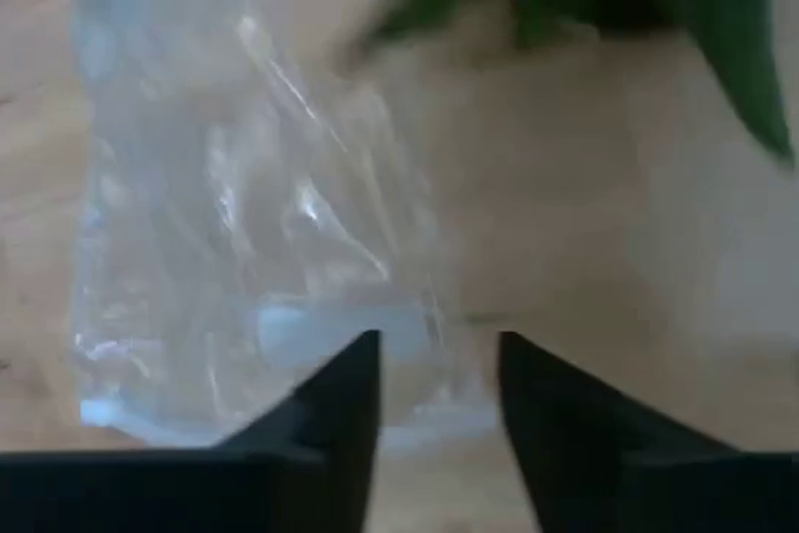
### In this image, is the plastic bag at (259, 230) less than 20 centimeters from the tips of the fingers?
yes

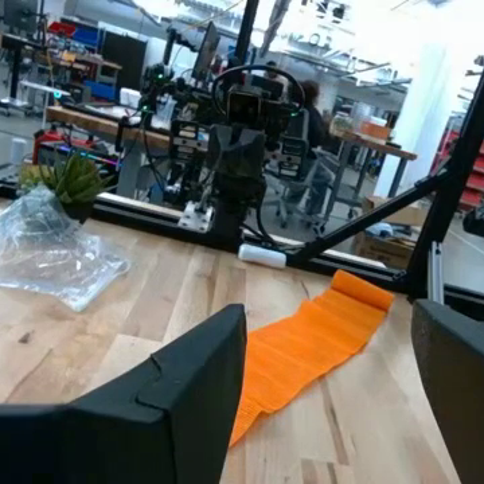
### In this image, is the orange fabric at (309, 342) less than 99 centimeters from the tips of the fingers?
yes

